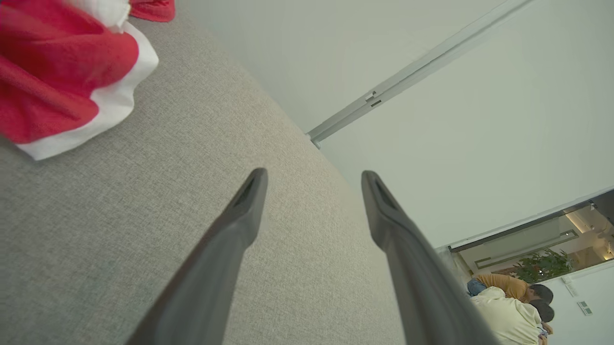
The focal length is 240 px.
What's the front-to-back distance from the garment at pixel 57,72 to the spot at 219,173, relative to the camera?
Compared with the garment at pixel 57,72, the spot at 219,173 is farther from the lens by 11.2 cm.
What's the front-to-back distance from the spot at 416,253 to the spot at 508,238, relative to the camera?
Compared with the spot at 416,253, the spot at 508,238 is farther from the lens by 337.6 cm.
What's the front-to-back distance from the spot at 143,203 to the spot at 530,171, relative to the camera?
Compared with the spot at 143,203, the spot at 530,171 is farther from the lens by 71.5 cm.
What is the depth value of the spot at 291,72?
The depth of the spot at 291,72 is 66.5 cm.
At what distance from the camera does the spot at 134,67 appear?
Measured from the camera, the spot at 134,67 is 13.3 cm away.
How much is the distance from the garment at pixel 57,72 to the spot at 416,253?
As the crow flies, the garment at pixel 57,72 to the spot at 416,253 is 17.9 cm.
